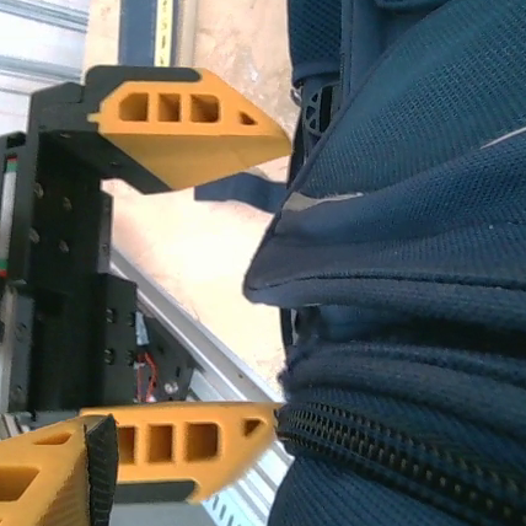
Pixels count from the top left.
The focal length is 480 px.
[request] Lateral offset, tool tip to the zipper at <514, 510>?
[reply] Around 1.4 in right.
